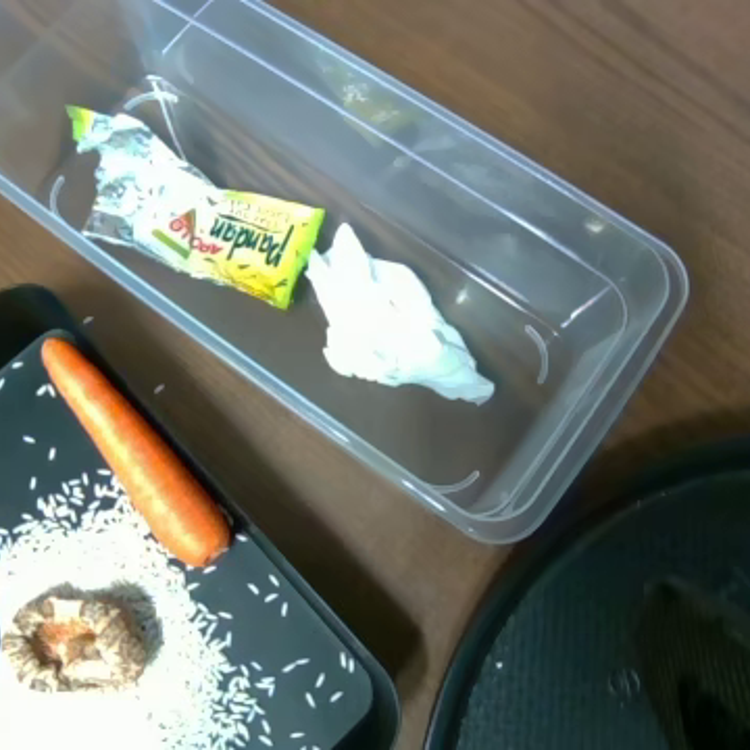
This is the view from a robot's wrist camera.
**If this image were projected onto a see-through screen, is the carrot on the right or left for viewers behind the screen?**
Right

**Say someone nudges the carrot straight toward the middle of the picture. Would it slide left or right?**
Right

